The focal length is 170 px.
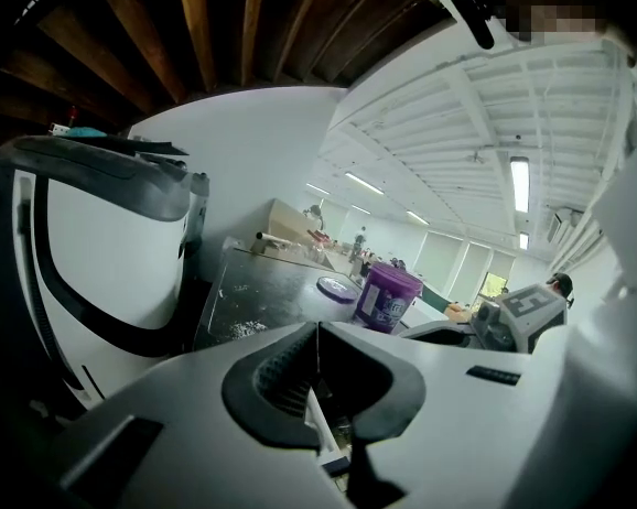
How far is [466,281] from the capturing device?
13.041 ft

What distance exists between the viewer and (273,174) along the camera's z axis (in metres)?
1.40

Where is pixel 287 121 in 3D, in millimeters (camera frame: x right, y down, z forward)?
(-283, -1202, 1235)

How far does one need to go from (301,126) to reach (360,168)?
2.59 meters

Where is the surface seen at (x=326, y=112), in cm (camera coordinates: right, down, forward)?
(9.0, -142.7, 135.3)

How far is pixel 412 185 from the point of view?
128.58 inches

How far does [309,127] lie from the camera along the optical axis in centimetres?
134.7

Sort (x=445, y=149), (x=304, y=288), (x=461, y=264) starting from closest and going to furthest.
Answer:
1. (x=304, y=288)
2. (x=445, y=149)
3. (x=461, y=264)

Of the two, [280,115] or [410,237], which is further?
[410,237]

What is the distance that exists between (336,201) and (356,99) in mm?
4120

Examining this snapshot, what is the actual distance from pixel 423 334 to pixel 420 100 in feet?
7.03

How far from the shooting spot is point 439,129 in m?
1.43

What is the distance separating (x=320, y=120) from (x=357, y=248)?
153.42 inches

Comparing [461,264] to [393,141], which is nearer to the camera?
[393,141]

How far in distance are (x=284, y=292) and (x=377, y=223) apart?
5.62 metres

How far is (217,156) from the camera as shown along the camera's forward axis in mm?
1130

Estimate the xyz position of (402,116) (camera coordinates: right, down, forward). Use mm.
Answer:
(1026, -1642, 1500)

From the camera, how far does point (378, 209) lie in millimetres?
5340

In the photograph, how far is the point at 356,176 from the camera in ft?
12.12

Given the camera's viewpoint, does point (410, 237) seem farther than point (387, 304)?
Yes

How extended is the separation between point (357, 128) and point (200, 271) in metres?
2.77

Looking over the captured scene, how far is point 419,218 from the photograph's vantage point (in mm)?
4824

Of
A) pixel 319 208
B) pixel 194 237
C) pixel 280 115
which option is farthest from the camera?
pixel 319 208
